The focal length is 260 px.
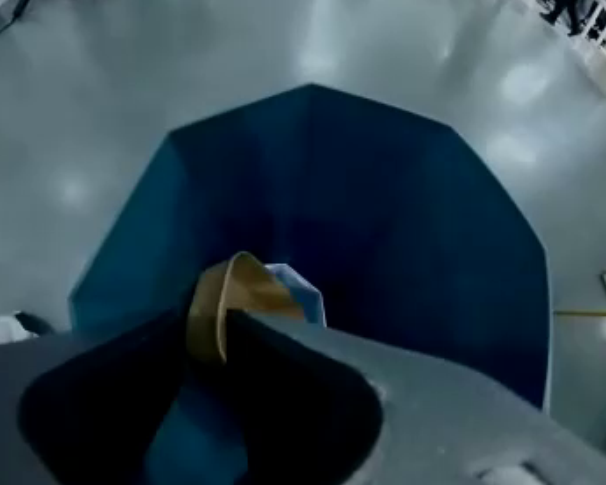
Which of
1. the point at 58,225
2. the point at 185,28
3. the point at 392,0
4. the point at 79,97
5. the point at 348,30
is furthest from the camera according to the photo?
the point at 392,0

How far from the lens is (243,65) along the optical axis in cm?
52.1

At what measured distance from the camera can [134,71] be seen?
0.451 m

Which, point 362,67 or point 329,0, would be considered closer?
point 362,67

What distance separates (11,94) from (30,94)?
8.5 cm

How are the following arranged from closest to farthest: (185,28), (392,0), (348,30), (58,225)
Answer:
1. (58,225)
2. (185,28)
3. (348,30)
4. (392,0)

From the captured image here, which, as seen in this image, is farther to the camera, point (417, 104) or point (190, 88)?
point (417, 104)

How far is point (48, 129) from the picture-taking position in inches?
13.76

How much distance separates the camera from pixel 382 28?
0.711m

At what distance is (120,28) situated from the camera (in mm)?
498

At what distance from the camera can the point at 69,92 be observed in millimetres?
390

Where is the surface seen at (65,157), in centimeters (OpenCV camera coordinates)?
(-43.6, -14.6, 34.6)

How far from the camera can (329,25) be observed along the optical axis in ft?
2.169

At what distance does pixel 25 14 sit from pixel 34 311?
133.6cm

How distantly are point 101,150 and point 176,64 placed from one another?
297 millimetres

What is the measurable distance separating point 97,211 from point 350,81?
603 mm

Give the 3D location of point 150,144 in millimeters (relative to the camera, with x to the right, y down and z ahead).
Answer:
(-269, -173, 401)

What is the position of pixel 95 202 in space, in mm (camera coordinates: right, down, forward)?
(-332, -53, 342)

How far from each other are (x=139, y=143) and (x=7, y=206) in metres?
0.291

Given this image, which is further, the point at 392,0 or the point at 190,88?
the point at 392,0

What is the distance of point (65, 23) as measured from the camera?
1.526ft

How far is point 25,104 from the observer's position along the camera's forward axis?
0.347 metres

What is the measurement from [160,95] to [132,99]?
65mm
